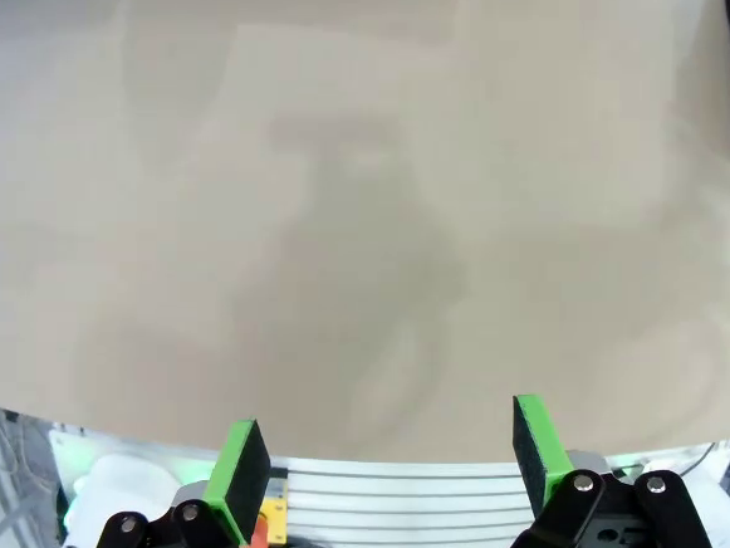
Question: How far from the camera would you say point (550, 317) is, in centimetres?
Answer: 33 centimetres or so.

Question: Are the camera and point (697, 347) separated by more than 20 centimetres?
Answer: Yes.

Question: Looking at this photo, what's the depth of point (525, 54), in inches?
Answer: 11 inches from the camera.

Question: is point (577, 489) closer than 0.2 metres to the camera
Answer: Yes.

